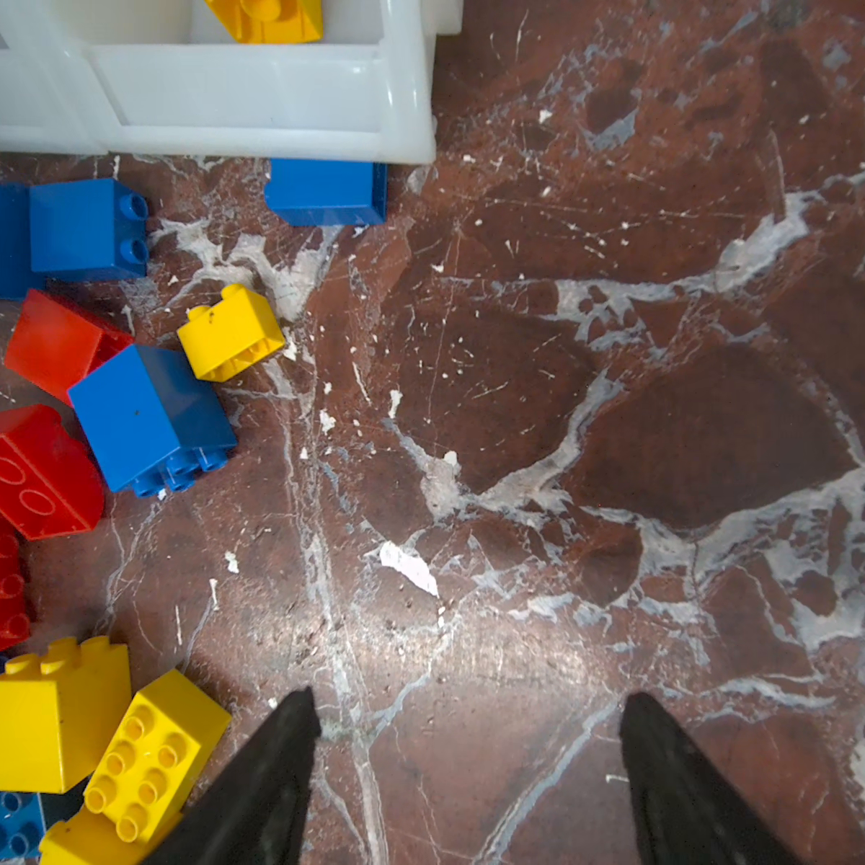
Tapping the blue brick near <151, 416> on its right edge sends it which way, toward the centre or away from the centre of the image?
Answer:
Away from the centre.
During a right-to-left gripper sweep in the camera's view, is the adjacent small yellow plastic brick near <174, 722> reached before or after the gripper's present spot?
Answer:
After.
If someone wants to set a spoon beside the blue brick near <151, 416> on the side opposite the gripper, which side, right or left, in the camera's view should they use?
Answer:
Left.
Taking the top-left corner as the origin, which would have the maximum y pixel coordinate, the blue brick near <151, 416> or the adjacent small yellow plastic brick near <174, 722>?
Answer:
The adjacent small yellow plastic brick.
